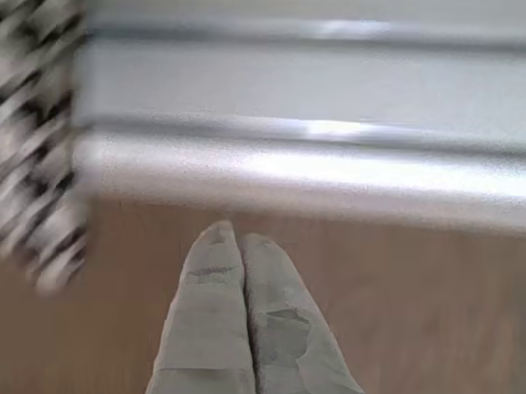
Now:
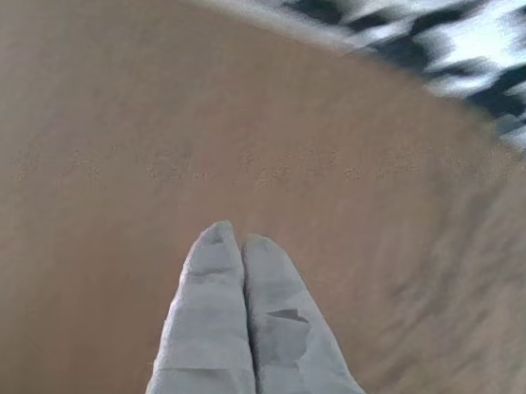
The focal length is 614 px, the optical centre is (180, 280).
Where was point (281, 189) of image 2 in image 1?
[62, 297]
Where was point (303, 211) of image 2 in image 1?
[83, 310]
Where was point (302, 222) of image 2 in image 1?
[86, 320]
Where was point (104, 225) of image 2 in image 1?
out of view
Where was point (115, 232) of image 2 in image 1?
out of view
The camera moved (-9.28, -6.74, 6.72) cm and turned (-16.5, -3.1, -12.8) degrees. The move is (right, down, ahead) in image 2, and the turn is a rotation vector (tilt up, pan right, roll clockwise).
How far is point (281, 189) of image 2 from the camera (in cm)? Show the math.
In image 1: (62, 297)
Lens distortion: small
With the camera's turn undone = (62, 297) rotated by (16.5, 3.1, 12.8) degrees = (111, 94)
Shift in x = 111 - 281 = -170 px
Pixels from centre = 111 - 180 = -69 px
Depth = (focal length * move right - pixels from centre * move ahead) / shift = (614 * (-9.28) - (-69) * 6.72) / (-170) = (-5697.92 - (-463.68)) / (-170) = -5234.24 / (-170) = 30.8 cm
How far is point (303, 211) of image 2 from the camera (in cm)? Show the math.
In image 1: (83, 310)
Lens distortion: small
With the camera's turn undone = (83, 310) rotated by (16.5, 3.1, 12.8) degrees = (130, 113)
Shift in x = 130 - 303 = -173 px
Pixels from centre = 130 - 180 = -50 px
Depth = (focal length * move right - pixels from centre * move ahead) / shift = (614 * (-9.28) - (-50) * 6.72) / (-173) = (-5697.92 - (-336)) / (-173) = -5361.92 / (-173) = 31.0 cm
